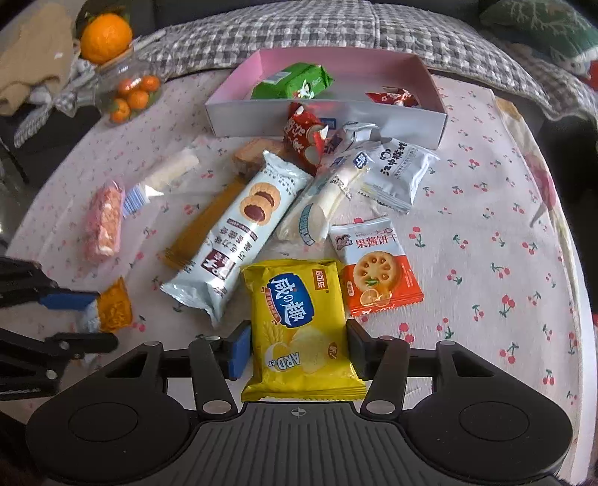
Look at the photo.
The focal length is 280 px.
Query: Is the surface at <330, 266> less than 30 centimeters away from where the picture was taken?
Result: Yes.
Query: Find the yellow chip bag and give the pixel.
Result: <299, 321>
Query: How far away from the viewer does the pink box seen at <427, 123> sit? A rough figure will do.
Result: Estimated at 23 centimeters.
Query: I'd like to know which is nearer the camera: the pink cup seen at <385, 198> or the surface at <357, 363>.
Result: I'd need a view that shows the pink cup, and this one doesn't.
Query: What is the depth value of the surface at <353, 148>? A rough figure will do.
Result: Its depth is about 22 centimeters.
